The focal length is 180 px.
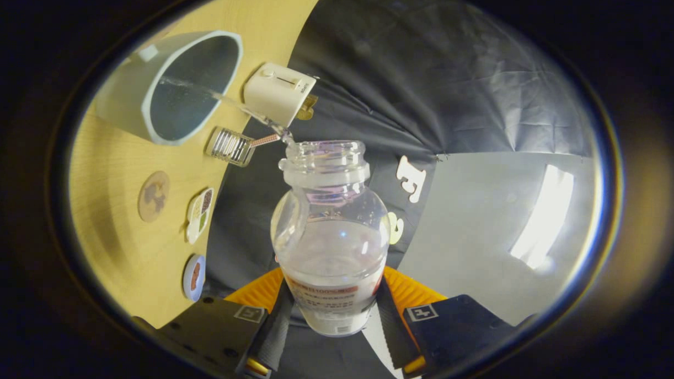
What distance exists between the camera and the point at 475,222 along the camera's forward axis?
1157 millimetres

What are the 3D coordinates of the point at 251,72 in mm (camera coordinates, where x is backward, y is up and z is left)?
(-300, 316, 201)

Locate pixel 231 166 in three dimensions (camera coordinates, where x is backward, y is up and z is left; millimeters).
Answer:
(-716, 124, 474)

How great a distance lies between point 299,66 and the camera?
0.745 metres

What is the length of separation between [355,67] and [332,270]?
3.211 feet

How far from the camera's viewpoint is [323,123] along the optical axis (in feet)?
3.050

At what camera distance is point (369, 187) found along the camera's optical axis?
43.42 inches

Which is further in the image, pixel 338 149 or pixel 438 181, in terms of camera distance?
pixel 438 181

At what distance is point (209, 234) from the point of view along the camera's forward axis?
2.133ft

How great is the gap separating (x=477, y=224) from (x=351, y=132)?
129.5 cm

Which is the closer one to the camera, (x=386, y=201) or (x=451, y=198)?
(x=386, y=201)

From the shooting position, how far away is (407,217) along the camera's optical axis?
4.398 ft

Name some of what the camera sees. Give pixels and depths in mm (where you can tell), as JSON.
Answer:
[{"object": "little blue-rimmed disc", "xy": [194, 277]}, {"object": "table", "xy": [119, 252]}, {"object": "cup", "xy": [171, 87]}, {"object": "white boxy gadget", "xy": [279, 93], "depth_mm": 348}, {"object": "bottle", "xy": [330, 236], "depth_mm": 82}, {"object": "round brown coaster", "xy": [154, 196]}]

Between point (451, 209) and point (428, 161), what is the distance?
526 millimetres

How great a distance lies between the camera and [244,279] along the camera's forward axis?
0.706 m

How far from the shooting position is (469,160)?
1.300 m

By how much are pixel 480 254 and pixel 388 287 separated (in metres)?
1.578

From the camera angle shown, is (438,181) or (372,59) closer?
(372,59)
